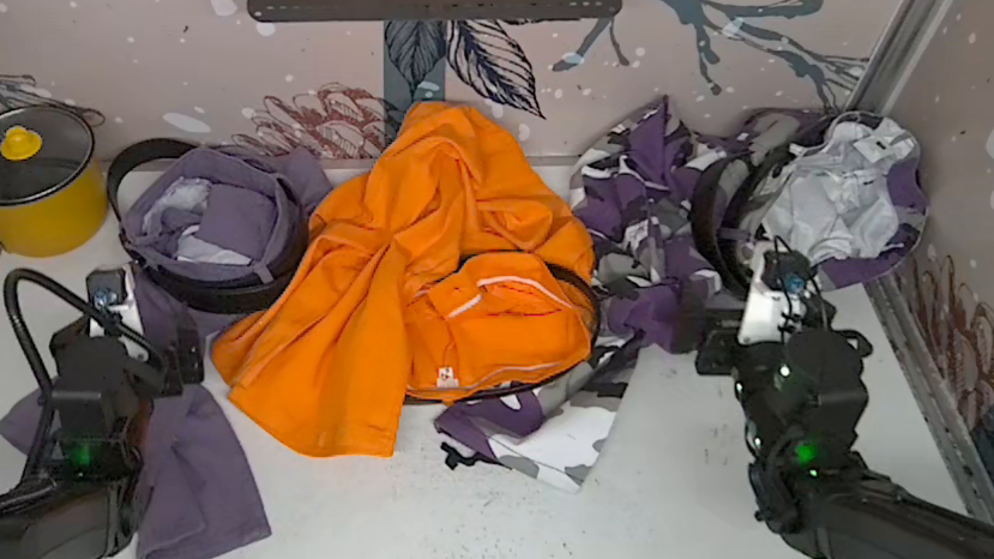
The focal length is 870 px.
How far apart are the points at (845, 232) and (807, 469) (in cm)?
49.9
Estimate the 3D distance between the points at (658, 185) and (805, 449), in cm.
52.8
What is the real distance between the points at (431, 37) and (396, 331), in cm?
39.8
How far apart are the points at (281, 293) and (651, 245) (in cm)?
44.2
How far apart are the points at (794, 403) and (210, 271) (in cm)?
62.1
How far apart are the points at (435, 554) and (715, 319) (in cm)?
36.1
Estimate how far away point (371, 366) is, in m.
0.96
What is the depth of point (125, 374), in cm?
71.5
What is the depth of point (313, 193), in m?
1.13
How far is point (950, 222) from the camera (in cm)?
106.1
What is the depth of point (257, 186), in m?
1.10
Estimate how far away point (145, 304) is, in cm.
103.5
